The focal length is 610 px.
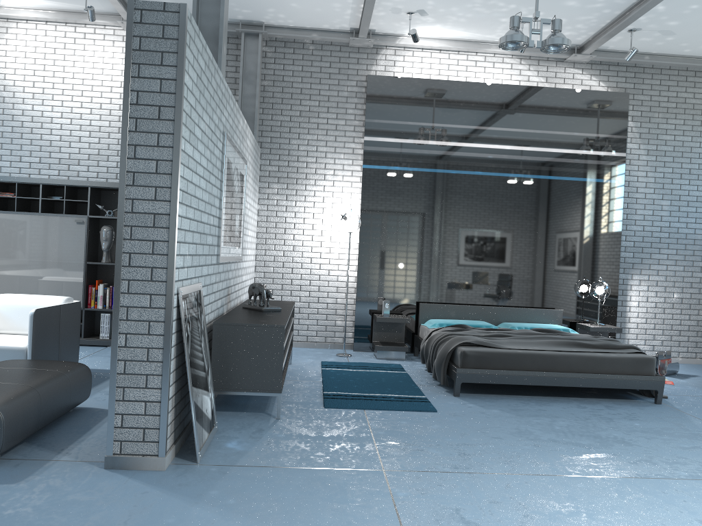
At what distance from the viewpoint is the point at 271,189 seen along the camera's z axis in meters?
7.74

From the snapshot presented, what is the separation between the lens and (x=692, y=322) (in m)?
8.10

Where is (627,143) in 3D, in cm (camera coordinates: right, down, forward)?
(365, -158, 801)

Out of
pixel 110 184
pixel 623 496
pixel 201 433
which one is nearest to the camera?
pixel 623 496

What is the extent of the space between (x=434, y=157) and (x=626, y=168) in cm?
259

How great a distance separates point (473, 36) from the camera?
753cm

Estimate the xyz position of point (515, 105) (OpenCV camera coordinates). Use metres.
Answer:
(2.10, -2.02, 7.77)

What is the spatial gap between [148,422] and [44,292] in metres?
4.53

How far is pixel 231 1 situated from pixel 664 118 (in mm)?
5720

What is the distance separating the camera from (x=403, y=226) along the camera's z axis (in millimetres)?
7699

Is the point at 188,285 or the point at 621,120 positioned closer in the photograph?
the point at 188,285

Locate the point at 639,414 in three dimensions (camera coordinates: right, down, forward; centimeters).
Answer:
(242, 127, 509)

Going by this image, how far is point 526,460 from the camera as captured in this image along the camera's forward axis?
374 centimetres

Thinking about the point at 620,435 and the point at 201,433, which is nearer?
the point at 201,433

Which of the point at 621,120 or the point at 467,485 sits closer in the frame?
the point at 467,485

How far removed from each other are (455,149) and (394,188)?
0.93m

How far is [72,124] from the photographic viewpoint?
759 cm

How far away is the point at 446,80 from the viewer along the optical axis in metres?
7.71

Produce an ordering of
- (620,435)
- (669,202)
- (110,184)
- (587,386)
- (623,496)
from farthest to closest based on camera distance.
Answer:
(669,202) > (110,184) > (587,386) > (620,435) > (623,496)

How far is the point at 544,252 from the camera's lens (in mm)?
7815

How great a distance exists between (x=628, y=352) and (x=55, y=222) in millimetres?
6297

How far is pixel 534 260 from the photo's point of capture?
7808 millimetres

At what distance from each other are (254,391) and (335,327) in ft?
11.5
